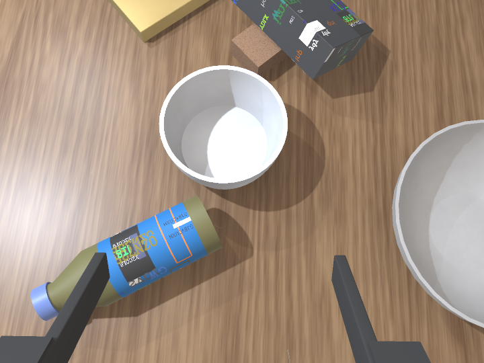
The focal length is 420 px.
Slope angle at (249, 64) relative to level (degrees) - 89°
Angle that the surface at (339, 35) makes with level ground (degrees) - 26°
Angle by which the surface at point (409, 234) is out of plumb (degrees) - 52°
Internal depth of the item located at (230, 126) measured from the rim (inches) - 2.2 inches
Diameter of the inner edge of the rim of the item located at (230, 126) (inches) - 4.3 inches
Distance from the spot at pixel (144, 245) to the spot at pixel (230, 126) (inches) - 6.3 inches
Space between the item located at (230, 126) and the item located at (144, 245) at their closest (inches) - 0.4 inches
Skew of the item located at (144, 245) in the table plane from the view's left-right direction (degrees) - 27°
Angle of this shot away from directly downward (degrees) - 17°
